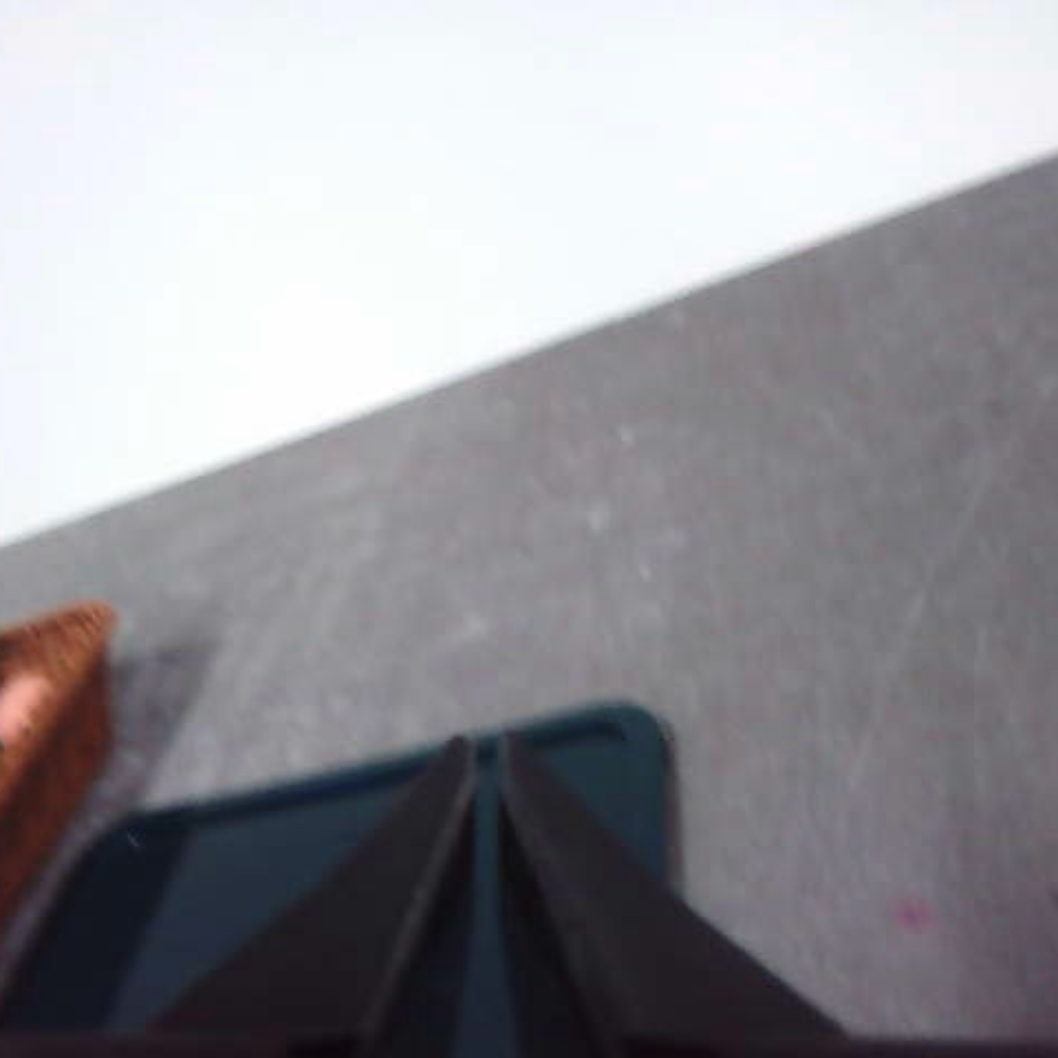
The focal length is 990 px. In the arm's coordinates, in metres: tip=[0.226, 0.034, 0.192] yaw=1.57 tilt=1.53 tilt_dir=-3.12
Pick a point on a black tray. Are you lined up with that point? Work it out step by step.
Black tray: at (267, 884)
Going straight down, the gripper lands: below the image
Gap right in the image ≈ -0.159 m
Gap up in the image ≈ 0.186 m
Image right, in the arm's axes = (cos(yaw), sin(yaw)) = (cos(1.57), sin(1.57)) = (0.001, 1.000)
Image up, in the arm's axes = (-sin(yaw), cos(yaw)) = (-1.000, 0.001)
Move = gap right × image right + gap up × image up = -0.159 × (0.001, 1.000) + 0.186 × (-1.000, 0.001) = (-0.186, -0.159) m
Goal = tip + move = (0.226, 0.034) + (-0.186, -0.159) = (0.040, -0.125) m
Distance to move = √((-0.186)² + (-0.159)²) = 0.245 m
Lined up (within 0.02 m)? 0.245 ≥ 0.02, so no
